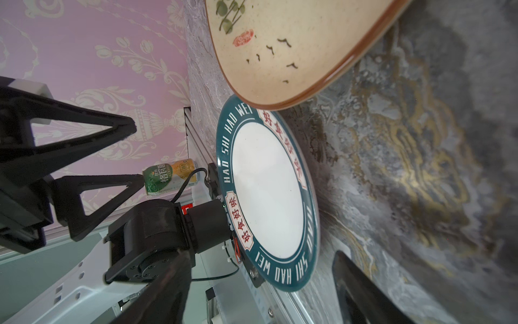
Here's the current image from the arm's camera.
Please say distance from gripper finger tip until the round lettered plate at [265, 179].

9.7 centimetres

